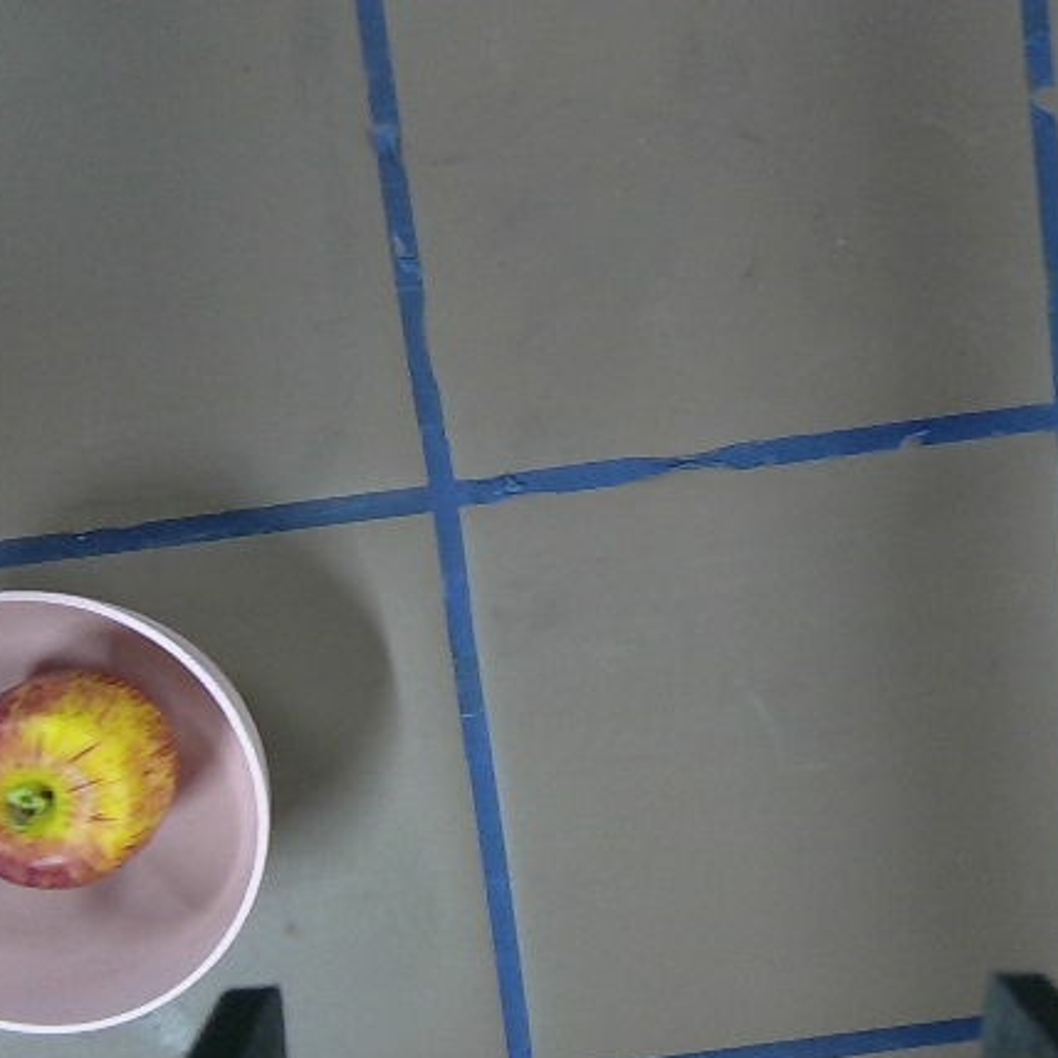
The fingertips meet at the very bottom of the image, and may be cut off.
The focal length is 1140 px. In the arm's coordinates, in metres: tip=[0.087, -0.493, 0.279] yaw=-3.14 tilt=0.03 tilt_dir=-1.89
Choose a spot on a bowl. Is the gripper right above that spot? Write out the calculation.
Bowl: pixel (11, 957)
Going straight down, the gripper lands at: (569, 697)
Gap right in the picture ≈ -0.201 m
Gap up in the picture ≈ -0.085 m
Picture right, in the arm's axes = (cos(yaw), sin(yaw)) = (cos(-3.14), sin(-3.14)) = (-1.000, -0.002)
Picture up, in the arm's axes = (-sin(yaw), cos(yaw)) = (0.002, -1.000)
Move = gap right × picture right + gap up × picture up = -0.201 × (-1.000, -0.002) + (-0.085) × (0.002, -1.000) = (0.201, 0.085) m
Target = tip + move = (0.087, -0.493) + (0.201, 0.085) = (0.288, -0.408) m
Length of the move = √(0.201² + 0.085²) = 0.218 m
Lined up (within 0.02 m)? 0.218 ≥ 0.02, so no
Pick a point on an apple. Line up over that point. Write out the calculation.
Apple: pixel (67, 765)
Going straight down, the gripper lands at: (569, 697)
Gap right in the picture ≈ -0.165 m
Gap up in the picture ≈ -0.009 m
Picture right, in the arm's axes = (cos(yaw), sin(yaw)) = (cos(-3.14), sin(-3.14)) = (-1.000, -0.002)
Picture up, in the arm's axes = (-sin(yaw), cos(yaw)) = (0.002, -1.000)
Move = gap right × picture right + gap up × picture up = -0.165 × (-1.000, -0.002) + (-0.009) × (0.002, -1.000) = (0.165, 0.009) m
Target = tip + move = (0.087, -0.493) + (0.165, 0.009) = (0.252, -0.484) m
Length of the move = √(0.165² + 0.009²) = 0.165 m
Lined up to begin with (within 0.02 m)? 0.165 ≥ 0.02, so no
